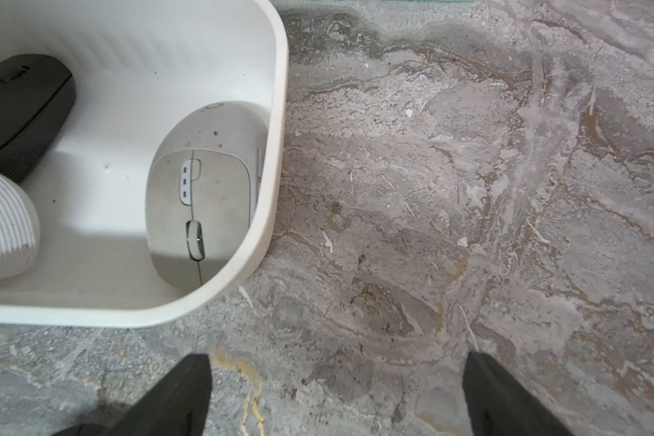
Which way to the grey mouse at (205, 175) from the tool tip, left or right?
left

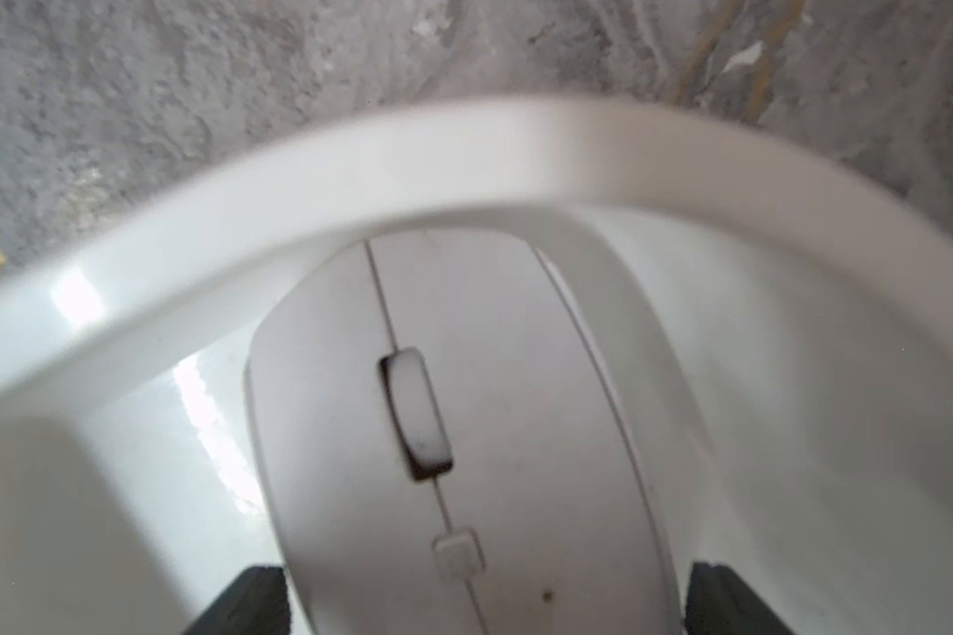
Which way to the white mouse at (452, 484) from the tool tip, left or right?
left

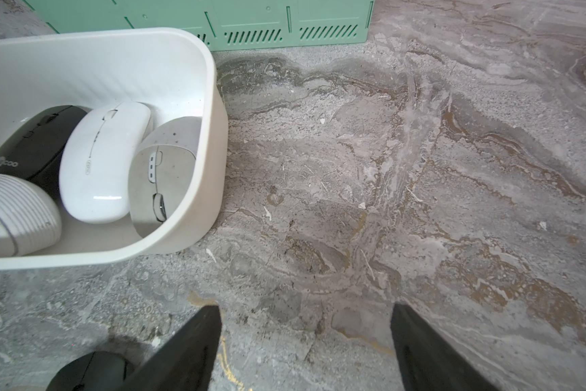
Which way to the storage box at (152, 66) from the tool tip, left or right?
left

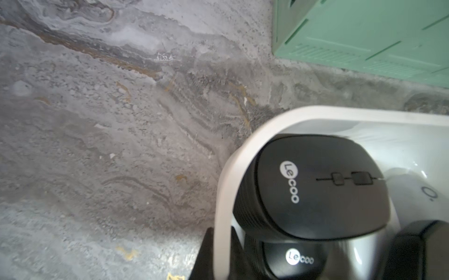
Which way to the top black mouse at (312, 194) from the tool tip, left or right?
right

